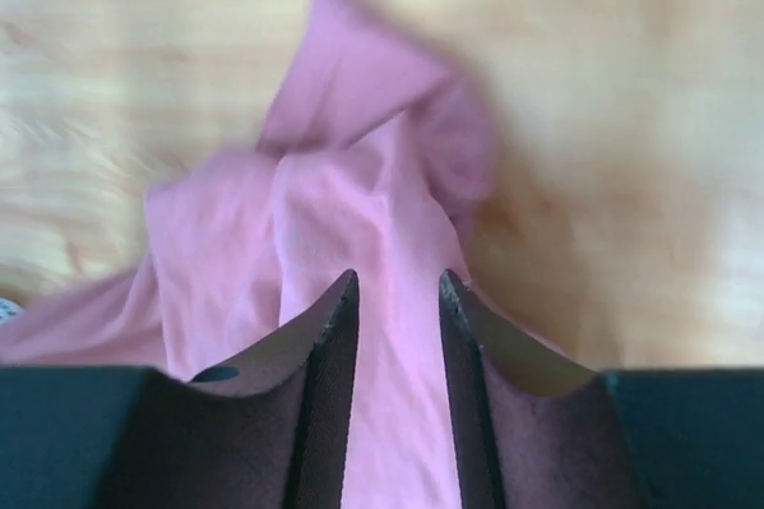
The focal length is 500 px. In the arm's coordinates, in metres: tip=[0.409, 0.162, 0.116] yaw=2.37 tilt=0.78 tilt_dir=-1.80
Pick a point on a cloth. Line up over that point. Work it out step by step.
Cloth: at (234, 245)
Where the gripper would land: (499, 219)
Offset right in the image ≈ -0.136 m
Offset up in the image ≈ -0.019 m
Image right, in the arm's axes = (cos(yaw), sin(yaw)) = (cos(2.37), sin(2.37)) = (-0.717, 0.697)
Image up, in the arm's axes = (-sin(yaw), cos(yaw)) = (-0.697, -0.717)
Move = offset right × image right + offset up × image up = -0.136 × (-0.717, 0.697) + (-0.019) × (-0.697, -0.717) = (0.111, -0.081) m
Goal = tip + move = (0.409, 0.162) + (0.111, -0.081) = (0.520, 0.081) m
Distance to move = √(0.111² + (-0.081)²) = 0.137 m
Lined up already (within 0.02 m)? 0.137 ≥ 0.02, so no
